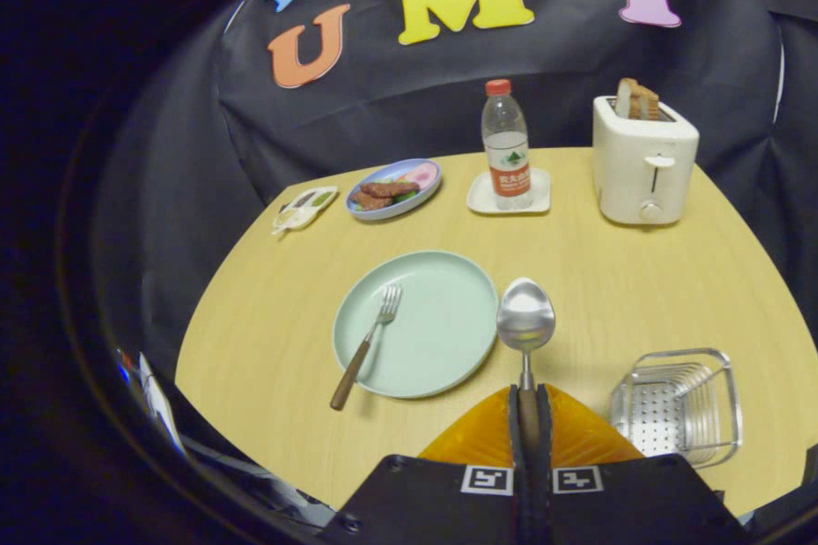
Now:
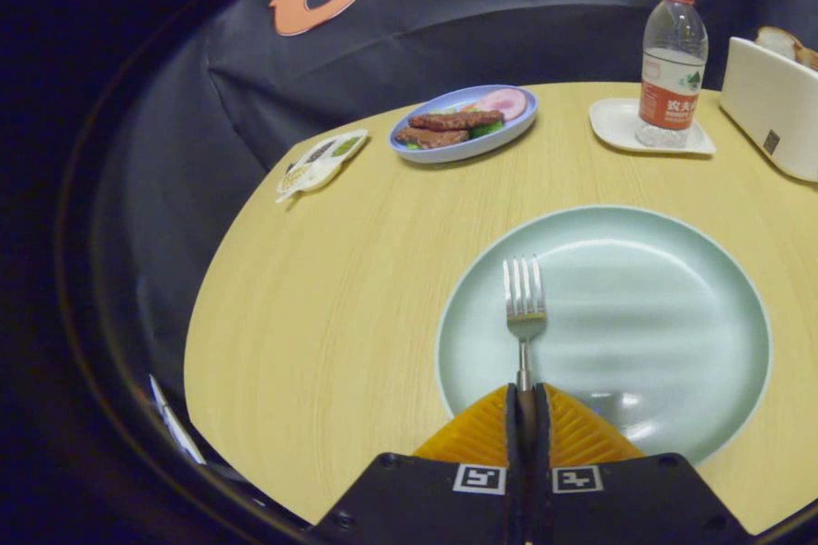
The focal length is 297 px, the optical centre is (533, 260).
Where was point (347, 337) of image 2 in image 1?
[304, 317]
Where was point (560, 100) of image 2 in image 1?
[464, 170]
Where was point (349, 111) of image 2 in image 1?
[329, 165]
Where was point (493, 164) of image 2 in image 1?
[403, 223]
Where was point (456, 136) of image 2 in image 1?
[383, 202]
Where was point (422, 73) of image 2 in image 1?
[383, 140]
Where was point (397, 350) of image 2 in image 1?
[325, 323]
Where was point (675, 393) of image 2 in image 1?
[440, 356]
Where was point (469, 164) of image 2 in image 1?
[390, 221]
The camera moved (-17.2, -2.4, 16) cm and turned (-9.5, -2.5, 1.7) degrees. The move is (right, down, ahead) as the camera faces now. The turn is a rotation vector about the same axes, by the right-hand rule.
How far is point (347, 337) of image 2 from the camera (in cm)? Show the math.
In image 1: (304, 317)
Lens distortion: too large to triangulate
Estimated depth: about 20.3 cm
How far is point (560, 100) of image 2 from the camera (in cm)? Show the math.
In image 1: (464, 170)
Lens distortion: too large to triangulate
Estimated depth: about 40.3 cm
